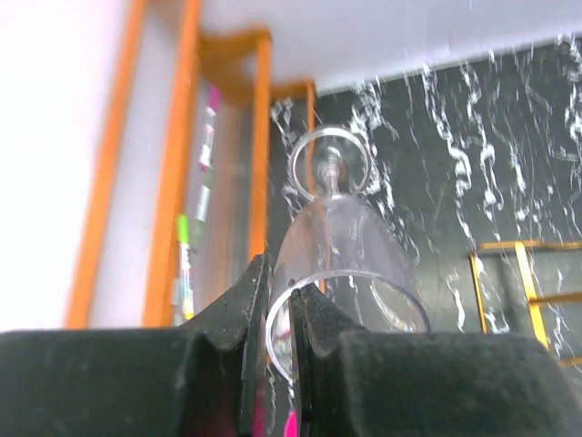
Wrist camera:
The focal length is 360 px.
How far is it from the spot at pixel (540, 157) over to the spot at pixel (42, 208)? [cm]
approx. 64.5 cm

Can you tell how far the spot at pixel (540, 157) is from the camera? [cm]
approx. 52.7 cm

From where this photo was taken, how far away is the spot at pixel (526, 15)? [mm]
approx. 559 mm

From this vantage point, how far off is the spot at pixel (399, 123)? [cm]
approx. 60.7 cm

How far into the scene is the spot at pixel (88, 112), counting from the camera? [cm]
approx. 39.1 cm

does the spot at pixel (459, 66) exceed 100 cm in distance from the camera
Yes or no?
no

